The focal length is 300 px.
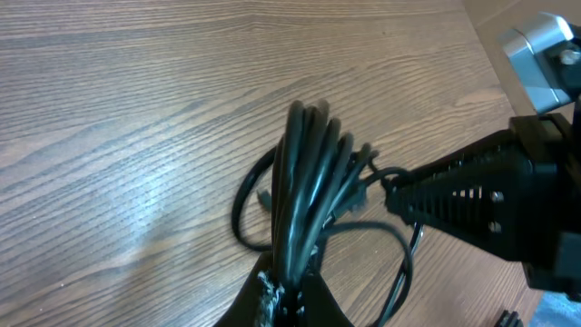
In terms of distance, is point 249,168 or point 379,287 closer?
point 249,168

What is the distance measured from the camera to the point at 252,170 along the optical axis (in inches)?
13.45

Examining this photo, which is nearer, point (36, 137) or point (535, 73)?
point (535, 73)

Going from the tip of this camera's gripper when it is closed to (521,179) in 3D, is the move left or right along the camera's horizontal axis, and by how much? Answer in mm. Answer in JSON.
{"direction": "right", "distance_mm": 117}

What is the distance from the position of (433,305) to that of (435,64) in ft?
1.511

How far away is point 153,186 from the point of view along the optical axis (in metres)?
0.284

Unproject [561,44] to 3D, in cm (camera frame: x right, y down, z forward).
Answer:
(11.7, -5.2, 12.7)

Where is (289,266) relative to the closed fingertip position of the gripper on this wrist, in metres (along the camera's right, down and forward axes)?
(0.000, -0.006, -0.015)

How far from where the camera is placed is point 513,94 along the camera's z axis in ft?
2.399

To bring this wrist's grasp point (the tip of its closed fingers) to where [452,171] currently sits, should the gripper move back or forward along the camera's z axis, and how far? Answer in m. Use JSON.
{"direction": "forward", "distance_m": 0.083}

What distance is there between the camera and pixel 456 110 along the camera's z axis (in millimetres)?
603

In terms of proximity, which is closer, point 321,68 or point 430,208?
point 430,208

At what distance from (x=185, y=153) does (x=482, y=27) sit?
0.807 meters

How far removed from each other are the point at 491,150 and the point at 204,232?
0.253m

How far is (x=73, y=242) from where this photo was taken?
24.3cm

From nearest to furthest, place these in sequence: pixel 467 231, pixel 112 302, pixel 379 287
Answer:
pixel 467 231 → pixel 112 302 → pixel 379 287

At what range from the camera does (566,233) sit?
0.139 meters

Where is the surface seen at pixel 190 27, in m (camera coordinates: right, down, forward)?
(-0.120, -0.162, 0.348)

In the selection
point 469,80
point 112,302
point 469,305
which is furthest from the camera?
point 469,80

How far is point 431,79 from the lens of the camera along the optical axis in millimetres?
584

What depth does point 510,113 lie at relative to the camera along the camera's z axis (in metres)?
0.731

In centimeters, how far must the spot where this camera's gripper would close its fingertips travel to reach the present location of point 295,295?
1.9

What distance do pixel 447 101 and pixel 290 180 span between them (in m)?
0.607

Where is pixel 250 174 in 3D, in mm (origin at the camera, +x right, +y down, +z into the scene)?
(-47, 12, 338)

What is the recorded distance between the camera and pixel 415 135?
0.511 m

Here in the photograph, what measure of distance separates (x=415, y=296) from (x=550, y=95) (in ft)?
1.189

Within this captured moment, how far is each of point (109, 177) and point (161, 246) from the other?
3.11 inches
